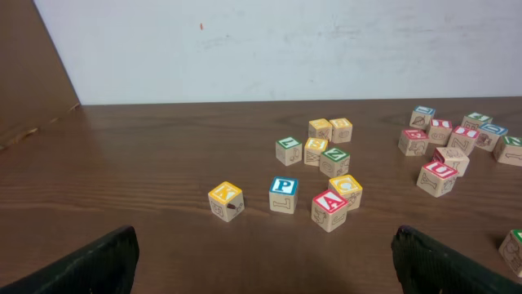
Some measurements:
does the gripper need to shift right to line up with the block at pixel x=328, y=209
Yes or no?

Yes.

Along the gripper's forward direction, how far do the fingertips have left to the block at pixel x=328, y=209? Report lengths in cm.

15.3 cm.

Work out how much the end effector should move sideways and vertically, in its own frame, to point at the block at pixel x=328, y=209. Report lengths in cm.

Right: 6.9 cm / down: 11.1 cm.

